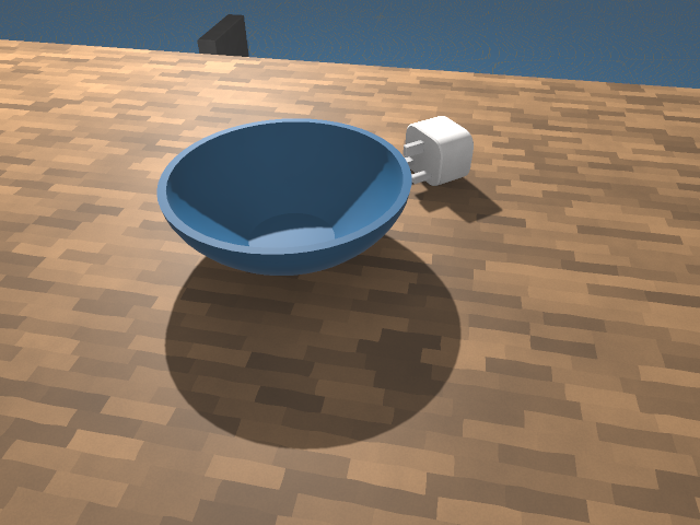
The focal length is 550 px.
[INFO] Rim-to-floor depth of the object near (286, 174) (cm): 4.6
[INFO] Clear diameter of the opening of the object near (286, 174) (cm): 13.4
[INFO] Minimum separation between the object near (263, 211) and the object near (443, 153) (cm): 3.3
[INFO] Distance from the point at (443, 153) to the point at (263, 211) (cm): 12.8
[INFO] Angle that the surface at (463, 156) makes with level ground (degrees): 89
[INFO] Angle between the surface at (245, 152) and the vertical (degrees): 32
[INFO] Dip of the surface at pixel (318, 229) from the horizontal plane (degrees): 0
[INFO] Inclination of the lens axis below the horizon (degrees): 40
